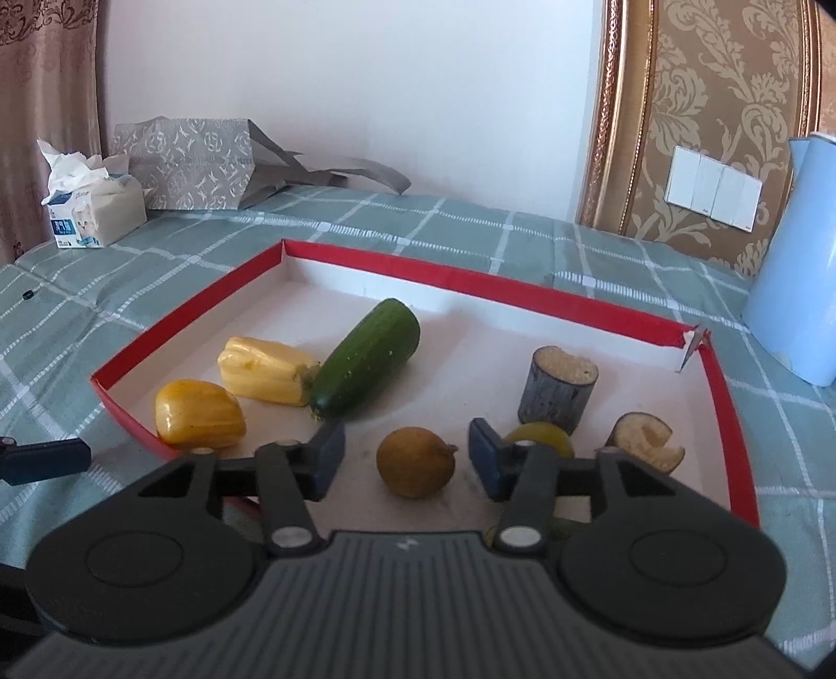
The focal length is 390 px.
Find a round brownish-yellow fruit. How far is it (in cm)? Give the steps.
Location: (416, 463)
Endpoints: (381, 442), (446, 483)
Apparent size = sqrt((446 - 381)**2 + (483 - 442)**2) = 77 px
Actual size ~ 3.1 cm
Distance from the camera = focal length * actual size / apparent size = 390 * 3.1 / 77 = 15.7 cm
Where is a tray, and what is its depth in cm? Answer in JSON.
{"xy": [303, 295], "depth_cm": 28.3}
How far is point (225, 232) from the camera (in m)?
0.396
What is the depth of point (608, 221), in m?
0.511
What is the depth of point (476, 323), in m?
0.258
